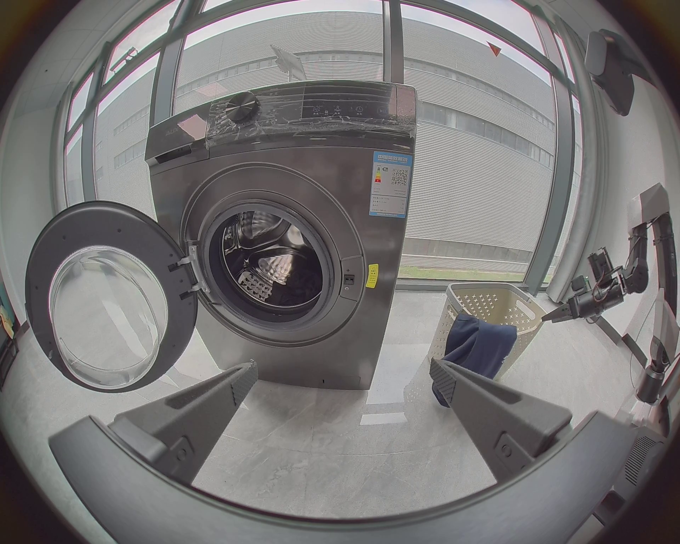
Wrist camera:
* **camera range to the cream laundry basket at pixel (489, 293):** 634 mm
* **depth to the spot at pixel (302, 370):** 540 mm
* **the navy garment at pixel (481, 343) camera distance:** 393 mm
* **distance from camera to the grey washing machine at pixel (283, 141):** 261 mm
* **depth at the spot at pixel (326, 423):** 488 mm
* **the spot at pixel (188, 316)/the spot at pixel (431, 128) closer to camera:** The spot at pixel (188, 316)
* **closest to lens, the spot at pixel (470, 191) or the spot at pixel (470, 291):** The spot at pixel (470, 291)
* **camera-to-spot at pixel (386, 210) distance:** 311 mm
